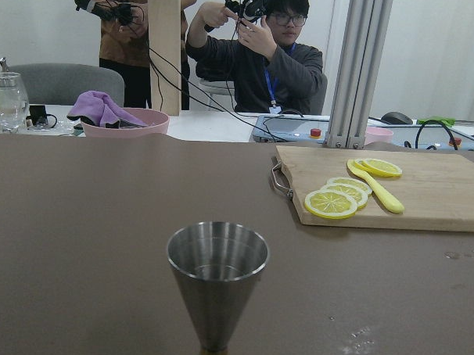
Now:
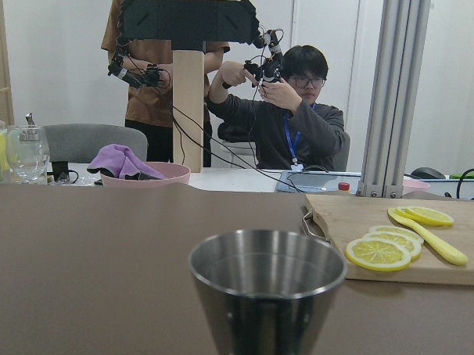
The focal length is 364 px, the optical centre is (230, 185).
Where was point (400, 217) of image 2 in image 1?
[355, 169]
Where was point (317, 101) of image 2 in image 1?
[297, 41]
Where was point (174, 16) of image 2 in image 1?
out of view
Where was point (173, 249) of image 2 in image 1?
[155, 200]
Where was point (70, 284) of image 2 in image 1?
[67, 232]
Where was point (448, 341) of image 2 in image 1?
[376, 274]
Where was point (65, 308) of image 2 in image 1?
[66, 253]
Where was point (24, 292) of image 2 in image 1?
[29, 240]
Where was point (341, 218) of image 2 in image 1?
[305, 170]
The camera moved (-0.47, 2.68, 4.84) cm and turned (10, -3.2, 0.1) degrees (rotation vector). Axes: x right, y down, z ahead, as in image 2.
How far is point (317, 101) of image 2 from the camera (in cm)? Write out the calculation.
Same point in image 1: (297, 41)
Lens distortion: small
With the camera's turn undone = (297, 41) rotated by (-10, 3.2, -0.1) degrees = (314, 109)
Disparity in y = 109 - 101 = 8 px, too small to triangulate
Depth by eye ≈ 244.4 cm
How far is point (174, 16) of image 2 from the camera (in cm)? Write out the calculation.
Same point in image 1: out of view, so can't triangulate
Depth by eye ≈ 111.6 cm
